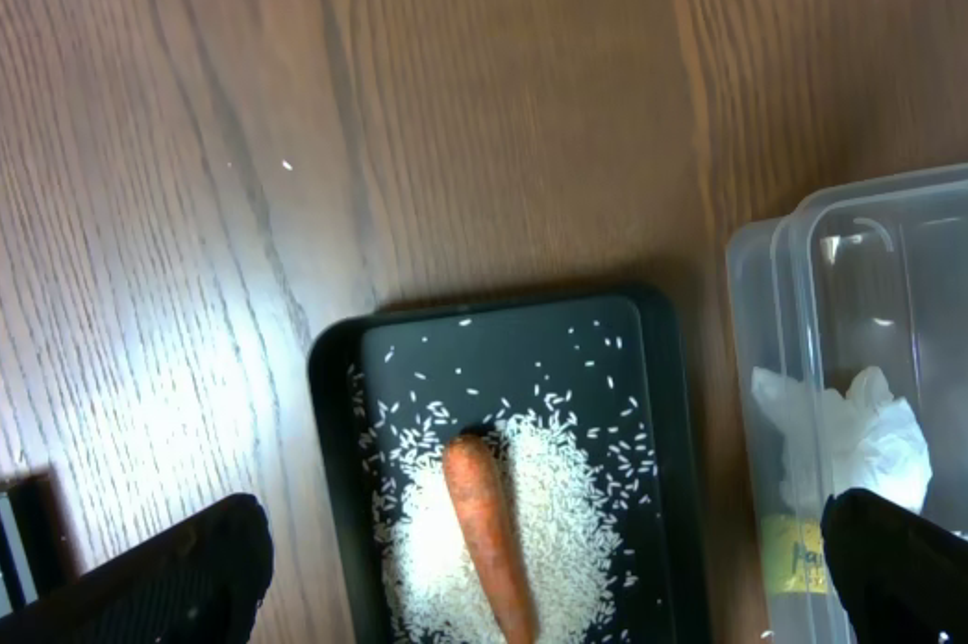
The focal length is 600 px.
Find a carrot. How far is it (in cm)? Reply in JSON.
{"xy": [471, 470], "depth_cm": 31.8}
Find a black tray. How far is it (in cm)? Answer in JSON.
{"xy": [511, 335], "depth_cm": 33.8}
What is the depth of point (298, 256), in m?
0.323
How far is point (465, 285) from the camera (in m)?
0.335
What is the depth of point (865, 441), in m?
0.344
